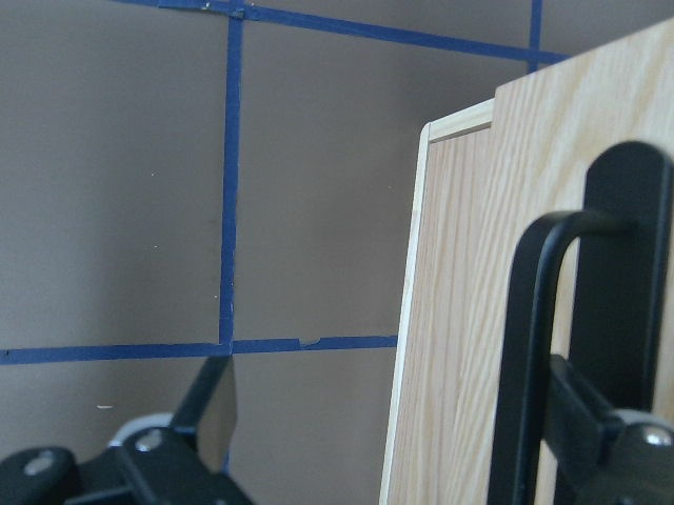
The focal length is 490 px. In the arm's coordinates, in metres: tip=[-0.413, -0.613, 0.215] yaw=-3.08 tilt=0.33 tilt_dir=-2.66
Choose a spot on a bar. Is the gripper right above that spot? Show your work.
Bar: pixel (523, 359)
Going straight down, the gripper lands at: (280, 284)
Gap right in the picture: about 0.030 m
Gap up in the picture: about 0.009 m (measured parallel to the ground, though from here the point appears below the landing spot)
Picture right, in the arm's axes = (cos(yaw), sin(yaw)) = (cos(-3.08), sin(-3.08)) = (-0.998, -0.062)
Picture up, in the arm's axes = (-sin(yaw), cos(yaw)) = (0.062, -0.998)
Move = gap right * picture right + gap up * picture up = 0.030 * (-0.998, -0.062) + 0.009 * (0.062, -0.998) = (-0.029, -0.011) m
Goal = tip + move = (-0.413, -0.613) + (-0.029, -0.011) = (-0.442, -0.624) m
Length of the move = sqrt((-0.029)^2 + (-0.011)^2) = 0.031 m
Lined up (within 0.02 m)? 0.031 >= 0.02, so no
